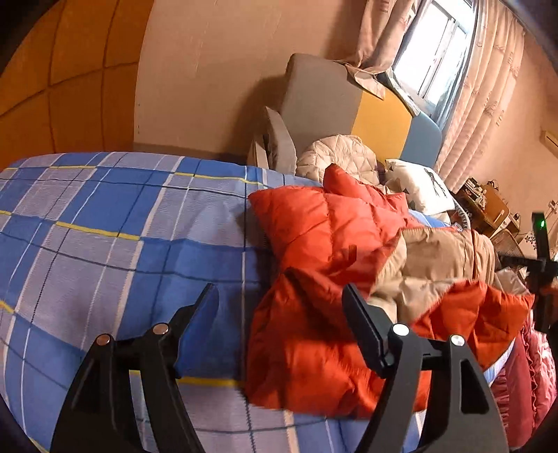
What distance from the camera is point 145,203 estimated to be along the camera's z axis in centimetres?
27.0

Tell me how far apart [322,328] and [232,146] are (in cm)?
132.3

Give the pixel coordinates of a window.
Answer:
(436, 45)

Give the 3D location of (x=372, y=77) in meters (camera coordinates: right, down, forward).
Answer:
(0.525, -0.854, 0.846)

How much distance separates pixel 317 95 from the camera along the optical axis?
2.706 ft

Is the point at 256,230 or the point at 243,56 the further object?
the point at 243,56

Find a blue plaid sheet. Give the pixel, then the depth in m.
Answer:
[104,226], 0.220 m

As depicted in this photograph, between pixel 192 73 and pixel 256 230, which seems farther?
pixel 192 73

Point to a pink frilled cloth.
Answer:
(533, 376)

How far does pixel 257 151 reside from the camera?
0.937 m

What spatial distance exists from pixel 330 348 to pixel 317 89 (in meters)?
1.019

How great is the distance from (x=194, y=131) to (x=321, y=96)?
0.795 m

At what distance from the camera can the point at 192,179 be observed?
334 mm

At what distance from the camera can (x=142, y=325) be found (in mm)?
163

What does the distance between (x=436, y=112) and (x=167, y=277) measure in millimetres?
1794

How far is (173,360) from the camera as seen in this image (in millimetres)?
57

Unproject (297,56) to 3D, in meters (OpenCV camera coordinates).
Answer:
(0.097, -0.817, 0.733)

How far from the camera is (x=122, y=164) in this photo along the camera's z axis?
315 millimetres

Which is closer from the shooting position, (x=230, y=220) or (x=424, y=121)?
(x=230, y=220)

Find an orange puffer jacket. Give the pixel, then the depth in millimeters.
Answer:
[324,230], 216 millimeters

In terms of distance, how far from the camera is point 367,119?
915 millimetres
